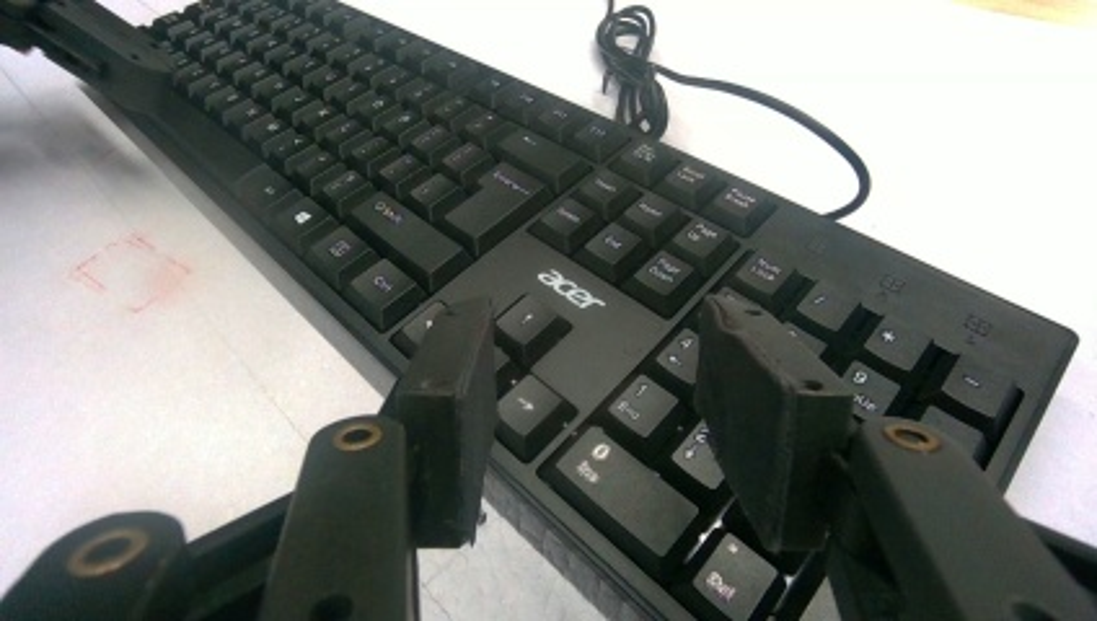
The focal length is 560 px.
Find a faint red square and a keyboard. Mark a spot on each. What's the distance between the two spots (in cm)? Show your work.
Faint red square: at (128, 272), depth ≈ 21.0 cm
Keyboard: at (433, 187), depth ≈ 19.6 cm
Offset across the image ≈ 12.2 cm
Depth offset = 21.0 − 19.6 = 1.4 cm
Straight-line distance = √(offset across the image² + depth offset²) = √(12.2² + 1.4²) = 12.3 cm
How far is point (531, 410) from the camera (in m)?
0.141
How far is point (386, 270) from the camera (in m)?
0.174
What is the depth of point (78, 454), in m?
0.162
